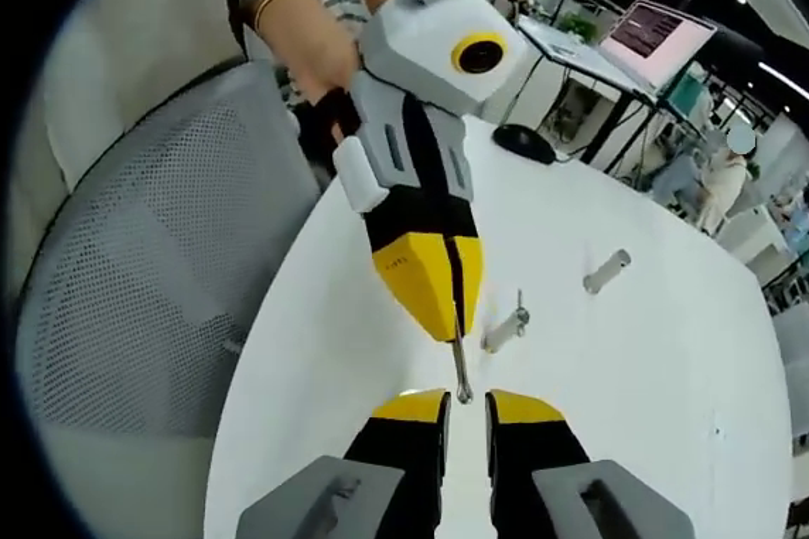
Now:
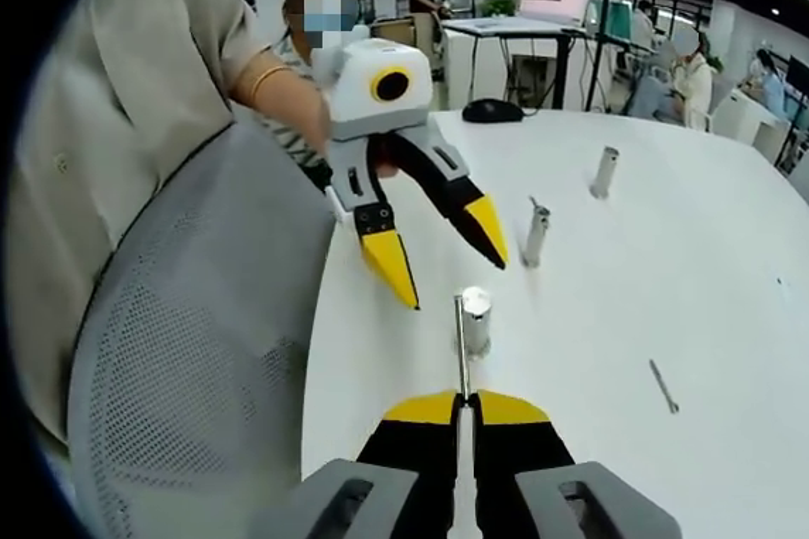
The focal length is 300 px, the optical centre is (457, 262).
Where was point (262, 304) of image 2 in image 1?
[211, 276]
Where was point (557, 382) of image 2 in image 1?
[465, 473]
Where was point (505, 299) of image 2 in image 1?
[450, 374]
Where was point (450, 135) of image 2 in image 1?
[470, 147]
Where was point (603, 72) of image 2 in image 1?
[647, 133]
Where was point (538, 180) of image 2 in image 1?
[536, 248]
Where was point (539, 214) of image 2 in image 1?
[518, 318]
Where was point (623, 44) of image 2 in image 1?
[678, 117]
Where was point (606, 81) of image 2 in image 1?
[647, 141]
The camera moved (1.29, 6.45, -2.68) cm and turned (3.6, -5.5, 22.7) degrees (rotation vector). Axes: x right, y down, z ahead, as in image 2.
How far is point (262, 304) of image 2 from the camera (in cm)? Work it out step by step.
In image 1: (211, 276)
Lens distortion: too large to triangulate
Depth ≈ 24.4 cm
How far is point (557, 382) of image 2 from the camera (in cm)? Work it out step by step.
In image 1: (465, 473)
Lens distortion: too large to triangulate
Depth ≈ 20.0 cm
